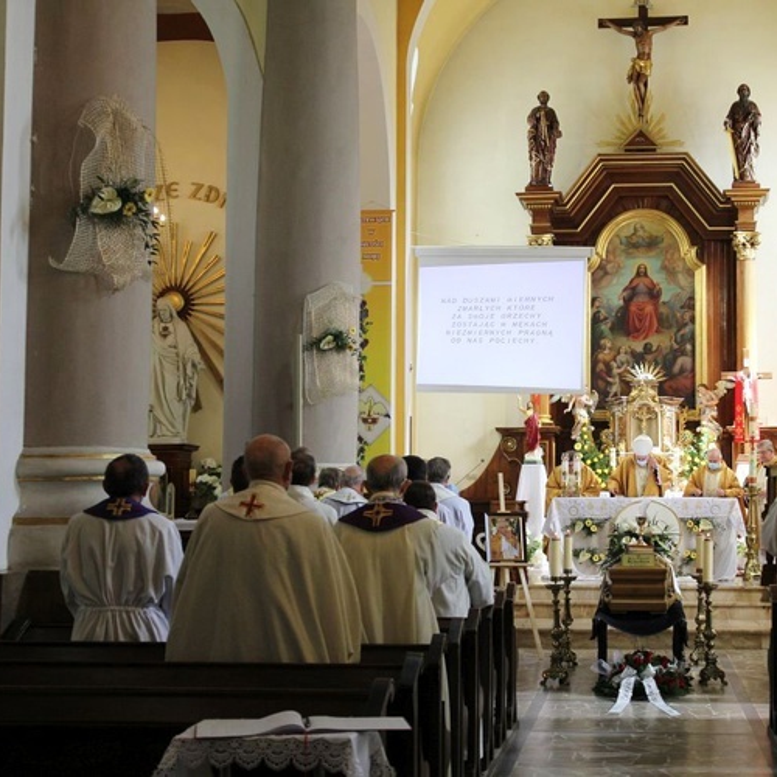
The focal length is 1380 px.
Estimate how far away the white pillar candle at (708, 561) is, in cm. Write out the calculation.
Endpoints: (707, 532), (707, 584)
Actual size ≈ 37.3 cm
Size in the image = 584 − 532 = 52 px
Distance from the camera = focal length × actual size ÷ size in the image = 1380 × 37.3 ÷ 52 = 989.9 cm
